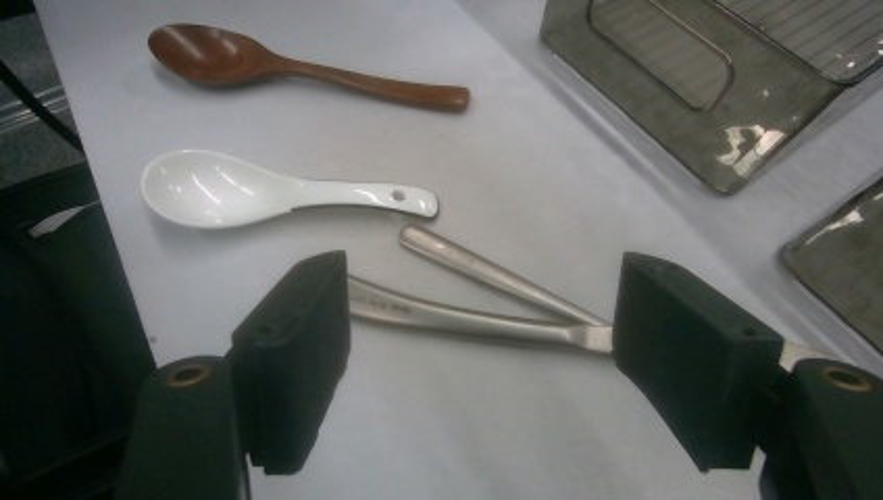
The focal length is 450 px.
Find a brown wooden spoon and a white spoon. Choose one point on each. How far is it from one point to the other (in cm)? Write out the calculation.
Brown wooden spoon: at (213, 57), depth ~ 24.8 cm
White spoon: at (207, 190), depth ~ 21.0 cm
Offset across the image ~ 8.0 cm
Depth offset = 24.8 - 21.0 = 3.8 cm
Straight-line distance = sqrt(offset across the image**2 + depth offset**2) = sqrt(8.0**2 + 3.8**2) = 8.9 cm
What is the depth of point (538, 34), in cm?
28.6
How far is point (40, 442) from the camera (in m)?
0.187
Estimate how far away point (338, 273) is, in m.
0.091
